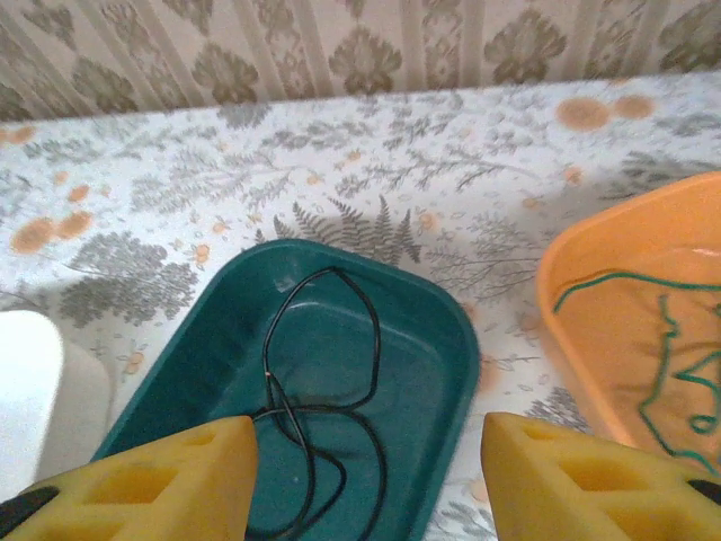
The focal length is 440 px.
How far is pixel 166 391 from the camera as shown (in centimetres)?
24.9

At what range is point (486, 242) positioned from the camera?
320 millimetres

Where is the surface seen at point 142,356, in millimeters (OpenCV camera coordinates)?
(-163, 64, 321)

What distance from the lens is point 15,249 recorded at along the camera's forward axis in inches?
15.61

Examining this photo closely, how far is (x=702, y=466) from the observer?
0.750ft

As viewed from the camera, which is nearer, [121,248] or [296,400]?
[296,400]

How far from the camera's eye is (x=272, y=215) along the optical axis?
36.6 centimetres

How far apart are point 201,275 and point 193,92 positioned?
0.22 metres

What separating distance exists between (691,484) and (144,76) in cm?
51.8

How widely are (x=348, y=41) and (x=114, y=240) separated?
0.27m

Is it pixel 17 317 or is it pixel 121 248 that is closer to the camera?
pixel 17 317

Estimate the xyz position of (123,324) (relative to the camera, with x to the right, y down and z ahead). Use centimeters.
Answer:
(-18.6, 4.2, 33.8)

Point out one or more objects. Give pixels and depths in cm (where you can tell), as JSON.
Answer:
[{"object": "orange tray", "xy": [586, 293], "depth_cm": 28.1}, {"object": "teal tray", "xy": [451, 338], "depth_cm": 25.0}, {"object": "black cable", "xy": [321, 406]}, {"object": "green cable", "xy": [667, 358]}]

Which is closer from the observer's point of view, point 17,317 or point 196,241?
point 17,317

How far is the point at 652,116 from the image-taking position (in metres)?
0.35

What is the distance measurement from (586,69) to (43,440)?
48.7 cm

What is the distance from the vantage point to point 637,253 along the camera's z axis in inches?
10.90

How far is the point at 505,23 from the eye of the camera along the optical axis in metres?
0.36
